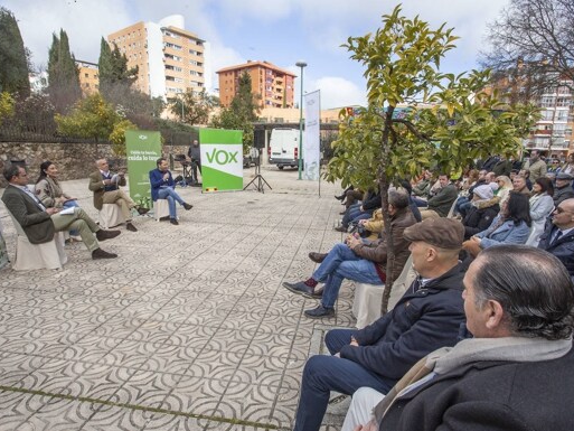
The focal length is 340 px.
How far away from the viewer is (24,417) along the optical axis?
7.46 ft

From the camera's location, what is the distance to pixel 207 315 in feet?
12.0

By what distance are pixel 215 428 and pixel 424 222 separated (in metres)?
1.84

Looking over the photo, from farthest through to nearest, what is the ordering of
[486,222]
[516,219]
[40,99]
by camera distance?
[40,99] > [486,222] > [516,219]

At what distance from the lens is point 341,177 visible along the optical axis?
261 cm

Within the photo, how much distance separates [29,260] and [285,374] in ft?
13.4

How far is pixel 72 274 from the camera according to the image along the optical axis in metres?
4.72

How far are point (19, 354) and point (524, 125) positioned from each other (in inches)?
163

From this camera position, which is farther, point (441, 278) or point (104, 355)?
point (104, 355)

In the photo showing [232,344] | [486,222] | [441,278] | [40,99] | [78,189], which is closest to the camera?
[441,278]

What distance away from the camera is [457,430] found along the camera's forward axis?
2.90ft

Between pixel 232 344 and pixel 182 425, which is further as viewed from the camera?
pixel 232 344

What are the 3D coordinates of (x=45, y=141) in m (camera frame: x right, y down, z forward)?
(-9.61, -2.95, 14.15)

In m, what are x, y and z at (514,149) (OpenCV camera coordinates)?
(1.33, -0.39, 1.93)

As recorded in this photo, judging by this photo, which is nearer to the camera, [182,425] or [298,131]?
[182,425]

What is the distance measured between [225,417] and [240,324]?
4.07 feet

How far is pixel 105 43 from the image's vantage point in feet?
150

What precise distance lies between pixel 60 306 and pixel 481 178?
27.7 ft

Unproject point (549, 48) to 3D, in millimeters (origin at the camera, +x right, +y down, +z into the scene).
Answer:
(11752, -7446, 14578)

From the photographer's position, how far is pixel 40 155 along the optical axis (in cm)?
1387

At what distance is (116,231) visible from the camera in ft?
21.2

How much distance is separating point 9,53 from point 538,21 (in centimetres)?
2800

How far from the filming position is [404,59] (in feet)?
6.83
